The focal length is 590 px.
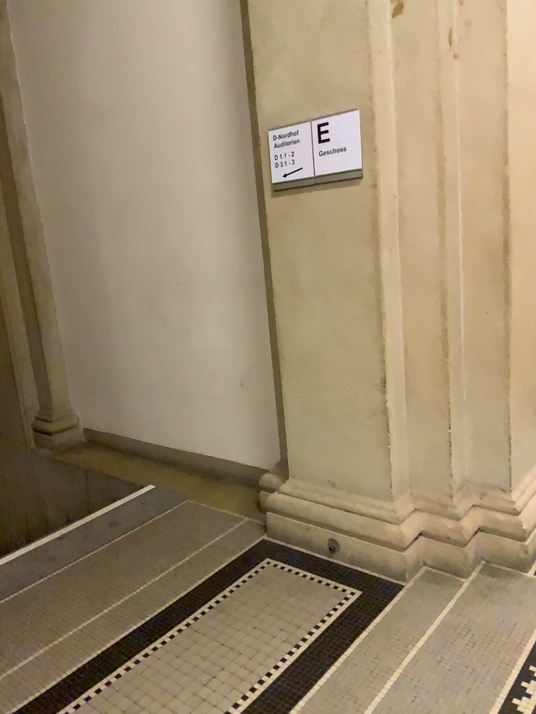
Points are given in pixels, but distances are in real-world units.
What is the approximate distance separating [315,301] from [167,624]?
138cm

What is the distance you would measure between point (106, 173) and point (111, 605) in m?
2.49

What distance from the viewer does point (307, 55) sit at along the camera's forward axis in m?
2.25

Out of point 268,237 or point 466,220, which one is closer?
point 466,220

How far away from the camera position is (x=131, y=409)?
400cm

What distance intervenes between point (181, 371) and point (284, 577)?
151cm

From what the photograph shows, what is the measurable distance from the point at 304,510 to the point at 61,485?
2380mm

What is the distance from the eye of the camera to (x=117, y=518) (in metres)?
3.08

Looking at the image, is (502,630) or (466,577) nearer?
(502,630)

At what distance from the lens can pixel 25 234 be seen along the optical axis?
418cm

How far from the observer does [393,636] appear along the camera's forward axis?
2.05 metres

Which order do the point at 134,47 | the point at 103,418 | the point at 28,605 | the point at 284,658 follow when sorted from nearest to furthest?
the point at 284,658, the point at 28,605, the point at 134,47, the point at 103,418

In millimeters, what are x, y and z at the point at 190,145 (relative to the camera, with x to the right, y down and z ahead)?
(-410, -1089, 3158)

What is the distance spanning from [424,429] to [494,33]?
1.52 m

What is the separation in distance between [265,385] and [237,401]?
0.82 feet

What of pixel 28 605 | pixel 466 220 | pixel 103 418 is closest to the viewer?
pixel 466 220

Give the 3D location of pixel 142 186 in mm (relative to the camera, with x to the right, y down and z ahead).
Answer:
(-727, -949, 3461)

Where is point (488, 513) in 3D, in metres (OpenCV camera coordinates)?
(0.91, 0.67, 2.43)

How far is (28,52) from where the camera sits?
385 centimetres

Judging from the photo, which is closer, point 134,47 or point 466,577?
point 466,577

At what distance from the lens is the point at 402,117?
2219 millimetres

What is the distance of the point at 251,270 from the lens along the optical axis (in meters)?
3.12

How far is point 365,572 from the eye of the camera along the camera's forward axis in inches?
95.8
